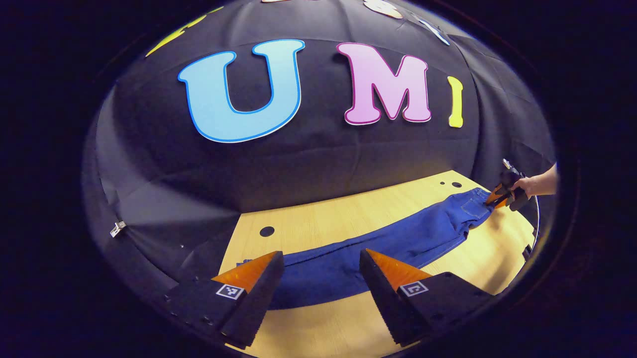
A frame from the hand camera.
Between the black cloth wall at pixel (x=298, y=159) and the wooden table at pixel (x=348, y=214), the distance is 259 mm.
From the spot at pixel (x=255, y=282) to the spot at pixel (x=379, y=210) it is 490 mm.
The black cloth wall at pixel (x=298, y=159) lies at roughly 436 mm from the camera.
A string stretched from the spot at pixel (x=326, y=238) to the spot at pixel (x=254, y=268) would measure 345 mm.
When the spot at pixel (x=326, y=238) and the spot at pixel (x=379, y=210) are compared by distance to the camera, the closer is the spot at pixel (x=326, y=238).
